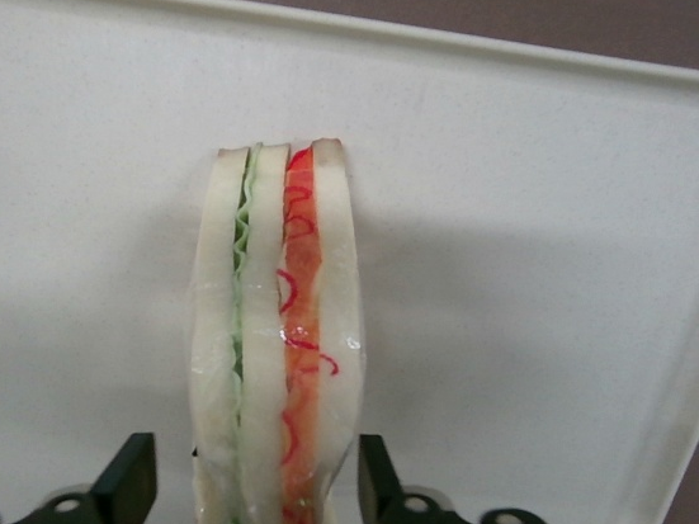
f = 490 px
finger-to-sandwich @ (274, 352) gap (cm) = 4.9
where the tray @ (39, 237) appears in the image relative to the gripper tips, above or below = above
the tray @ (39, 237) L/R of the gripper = left
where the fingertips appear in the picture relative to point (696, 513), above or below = above
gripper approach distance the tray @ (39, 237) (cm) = 4.3
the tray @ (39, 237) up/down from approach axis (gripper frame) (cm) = up: 6.9
